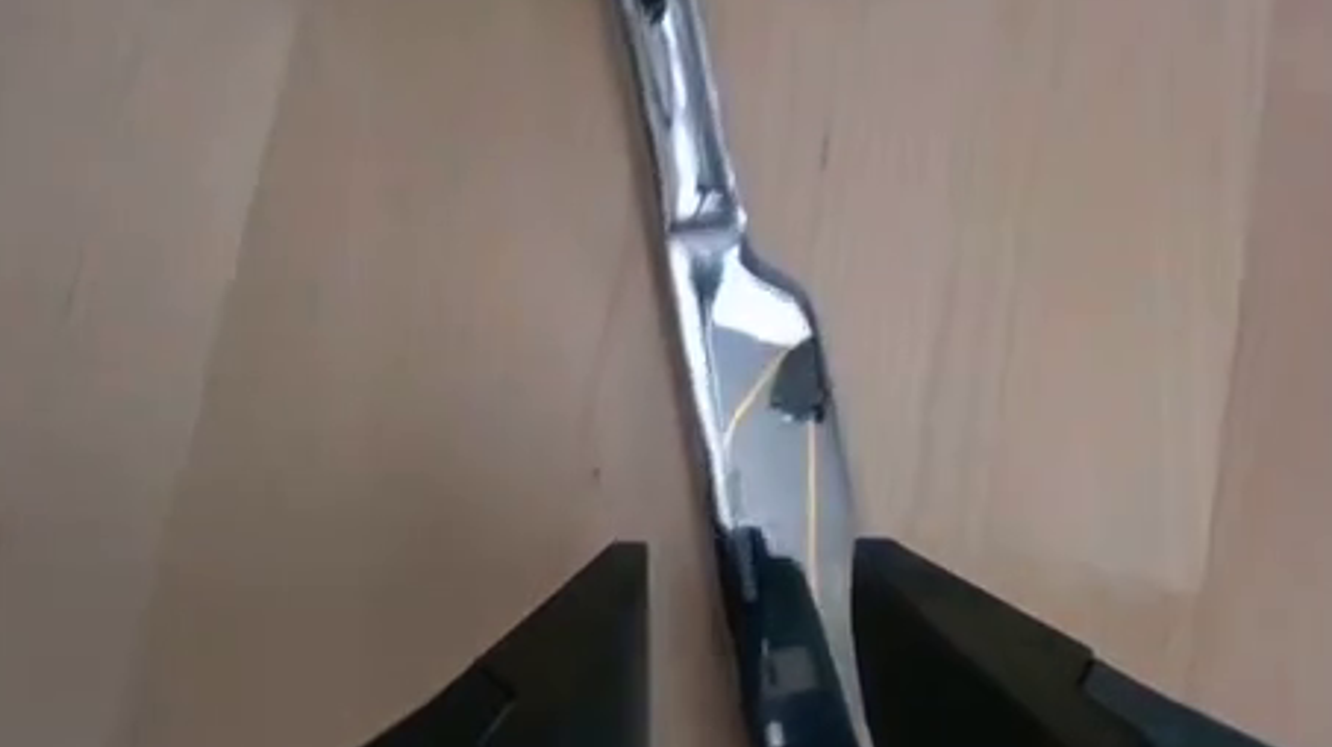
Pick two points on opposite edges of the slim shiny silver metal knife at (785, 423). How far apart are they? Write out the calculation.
Real span ≈ 2.0 cm
Opposite edges: (698, 440), (837, 414)
Span in the image = √((837 − 698)² + (440 − 414)²) = 141 px
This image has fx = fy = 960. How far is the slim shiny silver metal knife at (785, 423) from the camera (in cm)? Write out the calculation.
Depth = focal length × real span ÷ span in the image = 960 × 2.0 ÷ 141 = 13.6 cm
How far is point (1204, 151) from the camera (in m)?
0.145
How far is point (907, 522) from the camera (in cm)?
13.1
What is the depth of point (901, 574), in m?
0.093
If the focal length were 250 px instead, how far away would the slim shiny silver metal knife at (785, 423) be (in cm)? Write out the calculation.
Depth = focal length × real span ÷ span in the image = 250 × 2.0 ÷ 141 = 3.5 cm
